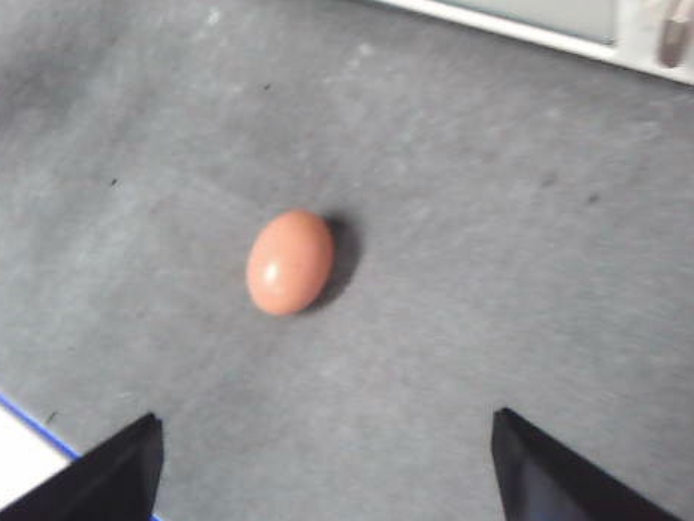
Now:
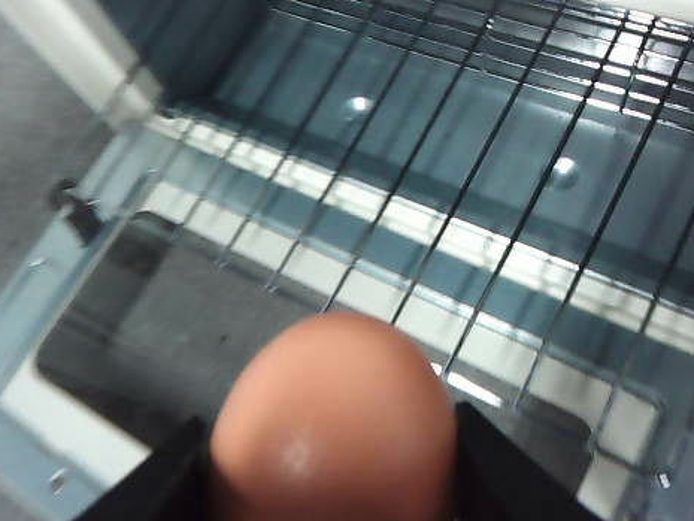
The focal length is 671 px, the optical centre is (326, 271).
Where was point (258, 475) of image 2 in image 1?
moved
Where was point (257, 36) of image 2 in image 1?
out of view
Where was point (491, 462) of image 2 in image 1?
on the gripper
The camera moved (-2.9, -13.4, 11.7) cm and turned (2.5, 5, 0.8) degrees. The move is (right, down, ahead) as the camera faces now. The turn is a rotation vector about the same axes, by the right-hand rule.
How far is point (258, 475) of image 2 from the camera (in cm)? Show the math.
In image 1: it moved, so can't triangulate
Depth ≈ 9.7 cm
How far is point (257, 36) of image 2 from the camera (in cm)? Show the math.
In image 1: out of view, so can't triangulate
Depth ≈ 35.2 cm
